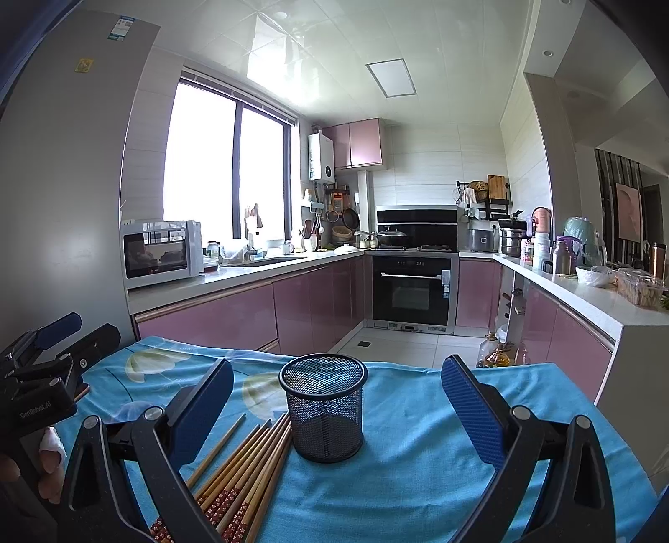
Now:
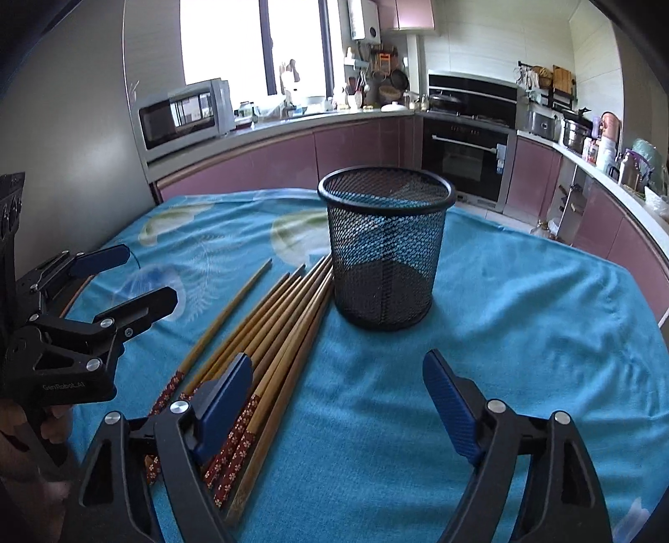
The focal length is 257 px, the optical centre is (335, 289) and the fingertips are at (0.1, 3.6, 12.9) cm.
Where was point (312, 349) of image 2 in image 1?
[280, 476]
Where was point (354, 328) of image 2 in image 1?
[308, 462]
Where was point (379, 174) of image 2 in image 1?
[320, 359]
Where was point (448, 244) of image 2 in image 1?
[379, 395]
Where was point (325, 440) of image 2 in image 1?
[294, 527]
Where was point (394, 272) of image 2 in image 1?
[333, 423]
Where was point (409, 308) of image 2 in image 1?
[345, 446]
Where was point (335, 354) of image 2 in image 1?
[296, 479]
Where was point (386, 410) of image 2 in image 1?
[332, 509]
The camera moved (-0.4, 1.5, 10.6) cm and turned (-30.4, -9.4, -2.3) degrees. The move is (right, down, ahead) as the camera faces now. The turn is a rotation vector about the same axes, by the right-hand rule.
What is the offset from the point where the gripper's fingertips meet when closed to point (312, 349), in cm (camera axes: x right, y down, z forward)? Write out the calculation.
Same point in image 1: (280, 476)
Lens distortion: too large to triangulate
Depth by eye ~ 18.0 cm
Right of the camera ~ -1.7 cm
Down from the camera ~ 4.4 cm
Offset = (right, down, depth) - fingertips = (-1.7, 4.4, 18.0) - (0.1, 3.6, 12.9) = (-1.8, 0.8, 5.1) cm
Would the fingertips close on that exact spot? no
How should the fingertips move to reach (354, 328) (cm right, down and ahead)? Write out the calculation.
Same point in image 1: (308, 462)
Lens distortion: too large to triangulate
Depth by eye ~ 19.2 cm
Right of the camera = (x - centre x) * depth / focal length = (354 - 335) * 19.2 / 257 = 1.4 cm
Down from the camera = (y - centre y) * depth / focal length = (328 - 289) * 19.2 / 257 = 2.9 cm
Offset = (right, down, depth) - fingertips = (1.4, 2.9, 19.2) - (0.1, 3.6, 12.9) = (1.3, -0.7, 6.3) cm
Would the fingertips close on that exact spot? no
